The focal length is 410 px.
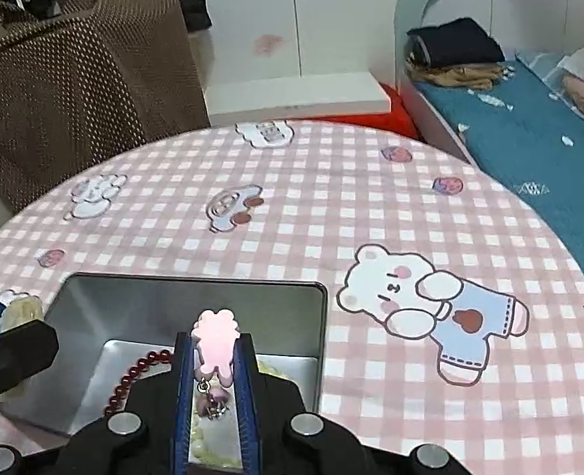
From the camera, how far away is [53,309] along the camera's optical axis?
18.9cm

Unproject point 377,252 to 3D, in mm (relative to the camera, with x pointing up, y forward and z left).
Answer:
(-11, 302, -64)

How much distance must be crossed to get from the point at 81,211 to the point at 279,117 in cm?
100.4

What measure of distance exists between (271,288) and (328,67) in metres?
1.445

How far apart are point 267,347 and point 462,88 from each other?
4.134 feet

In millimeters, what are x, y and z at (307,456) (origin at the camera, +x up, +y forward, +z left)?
(-43, 74, -5)

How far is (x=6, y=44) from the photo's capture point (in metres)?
0.644

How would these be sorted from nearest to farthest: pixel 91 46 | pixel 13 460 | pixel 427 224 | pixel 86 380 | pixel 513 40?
pixel 13 460 → pixel 86 380 → pixel 427 224 → pixel 91 46 → pixel 513 40

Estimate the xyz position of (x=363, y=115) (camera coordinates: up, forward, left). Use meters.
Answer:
(0.386, 1.267, -0.239)

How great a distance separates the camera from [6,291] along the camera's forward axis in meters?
0.289

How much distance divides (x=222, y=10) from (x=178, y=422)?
4.931ft

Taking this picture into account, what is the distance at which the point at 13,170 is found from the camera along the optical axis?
85.0 cm

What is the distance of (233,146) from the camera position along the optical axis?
0.437 meters

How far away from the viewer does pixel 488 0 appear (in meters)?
1.268

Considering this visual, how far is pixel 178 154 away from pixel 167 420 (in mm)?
394

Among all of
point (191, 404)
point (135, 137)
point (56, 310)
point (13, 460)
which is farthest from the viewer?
point (135, 137)

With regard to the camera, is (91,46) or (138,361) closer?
(138,361)

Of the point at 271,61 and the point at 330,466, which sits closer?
the point at 330,466

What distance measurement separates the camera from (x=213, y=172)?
1.321ft

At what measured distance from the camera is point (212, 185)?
1.259 ft

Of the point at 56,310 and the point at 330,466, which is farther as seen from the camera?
the point at 56,310

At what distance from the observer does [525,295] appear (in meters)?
0.259

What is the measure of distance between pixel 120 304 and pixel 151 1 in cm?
94.9
